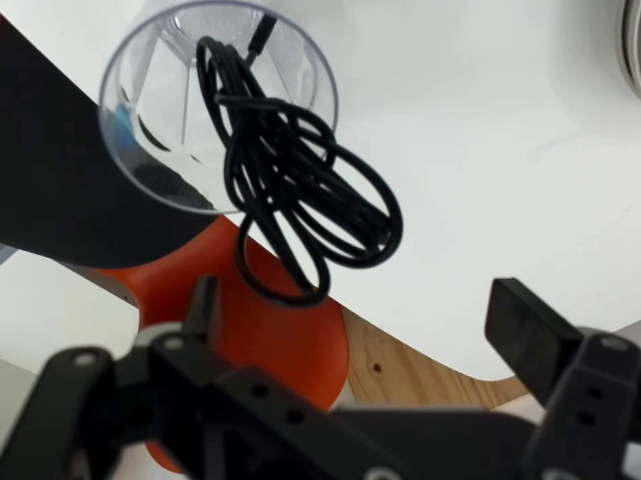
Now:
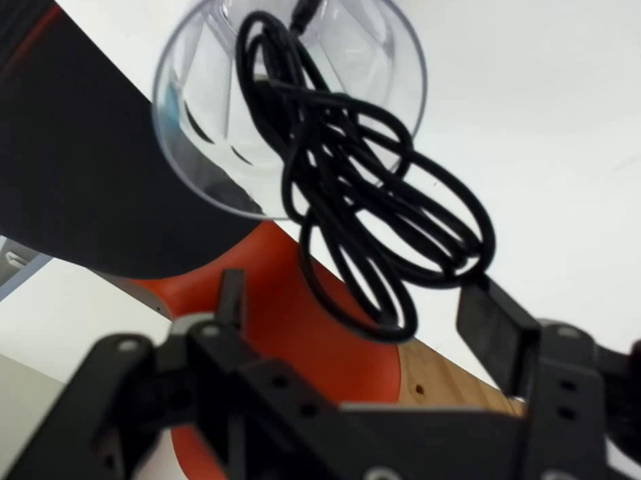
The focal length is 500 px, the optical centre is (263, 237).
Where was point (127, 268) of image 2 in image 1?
[92, 259]
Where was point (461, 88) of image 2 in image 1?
[382, 84]
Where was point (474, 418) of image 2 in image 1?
on the gripper
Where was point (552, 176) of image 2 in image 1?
[473, 164]
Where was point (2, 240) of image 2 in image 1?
out of view
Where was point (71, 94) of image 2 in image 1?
[27, 88]
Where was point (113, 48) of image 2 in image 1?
[51, 48]
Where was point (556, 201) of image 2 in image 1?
[480, 188]
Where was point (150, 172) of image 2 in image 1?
[111, 164]
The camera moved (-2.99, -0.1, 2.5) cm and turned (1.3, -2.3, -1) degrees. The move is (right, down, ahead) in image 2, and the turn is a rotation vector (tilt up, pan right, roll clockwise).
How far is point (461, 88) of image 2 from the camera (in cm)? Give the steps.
Same point in image 1: (382, 84)
Lens distortion: small
With the camera's turn undone = (382, 84) rotated by (-1.3, 2.3, 1) degrees = (405, 97)
Parallax in x = 405 − 461 = -56 px
Pixels from centre = 405 − 263 = 142 px
Depth = (focal length × move right − pixels from centre × move ahead) ÷ parallax = (500 × (-2.99) − 142 × 2.5) ÷ (-56) = (-1495 − 355) ÷ (-56) = -1850 ÷ (-56) = 33.0 cm
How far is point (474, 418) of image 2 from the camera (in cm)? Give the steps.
Same point in image 1: it moves with the camera, so can't triangulate
Depth by eye ≈ 9.3 cm
